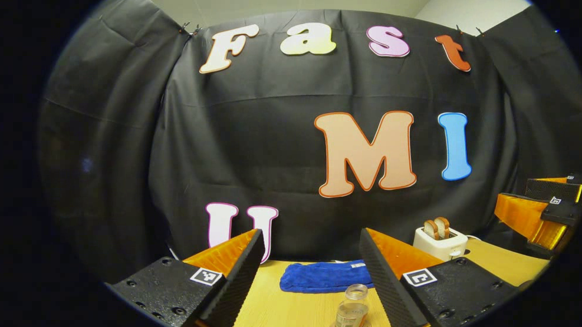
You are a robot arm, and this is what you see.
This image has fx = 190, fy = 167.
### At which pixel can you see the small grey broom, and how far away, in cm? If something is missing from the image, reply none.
none

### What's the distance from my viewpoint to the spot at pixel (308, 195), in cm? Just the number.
62.0

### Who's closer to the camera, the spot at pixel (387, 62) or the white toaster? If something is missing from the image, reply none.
white toaster

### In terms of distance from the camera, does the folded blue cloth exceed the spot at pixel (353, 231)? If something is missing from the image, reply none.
nope

